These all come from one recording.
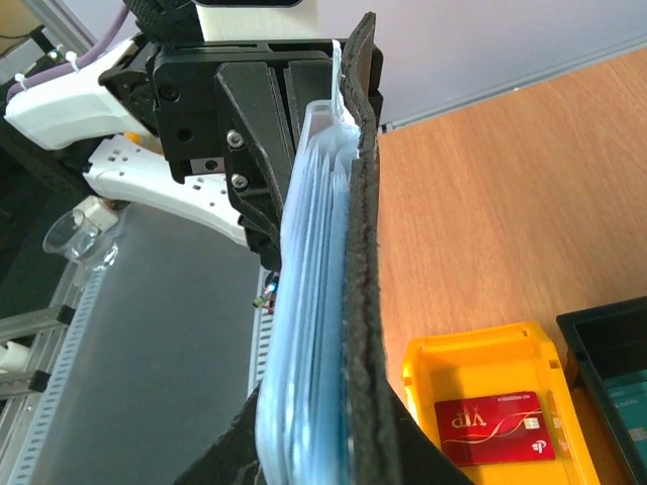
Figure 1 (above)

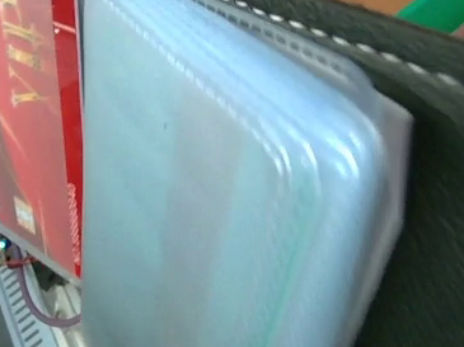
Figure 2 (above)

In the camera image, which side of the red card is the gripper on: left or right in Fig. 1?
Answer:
left
